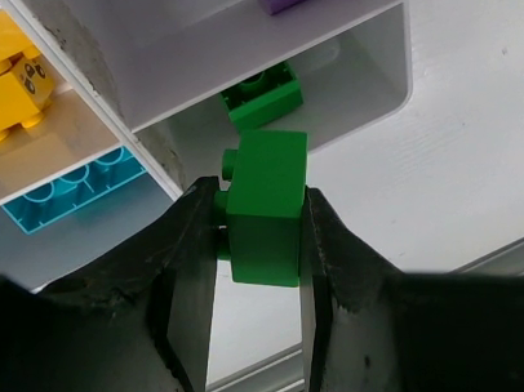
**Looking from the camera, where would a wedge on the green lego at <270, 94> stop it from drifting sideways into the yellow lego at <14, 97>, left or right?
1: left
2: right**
1

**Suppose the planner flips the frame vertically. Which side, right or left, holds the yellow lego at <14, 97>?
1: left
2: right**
1

